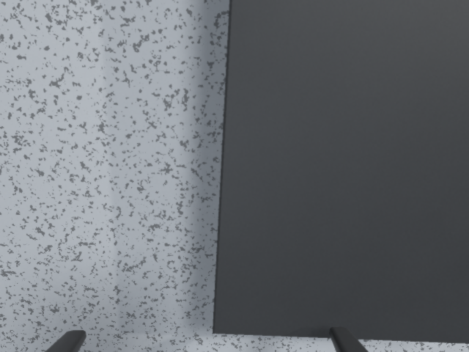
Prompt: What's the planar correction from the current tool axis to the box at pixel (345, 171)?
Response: Right by 4.6 centimeters / up by 6.0 centimeters.

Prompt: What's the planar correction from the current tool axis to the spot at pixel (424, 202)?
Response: Right by 7.5 centimeters / up by 4.8 centimeters.

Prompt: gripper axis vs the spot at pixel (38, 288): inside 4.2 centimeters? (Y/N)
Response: N.

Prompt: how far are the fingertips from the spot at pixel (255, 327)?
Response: 1.9 centimeters.

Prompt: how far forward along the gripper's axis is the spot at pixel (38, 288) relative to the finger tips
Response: 3.8 centimeters.

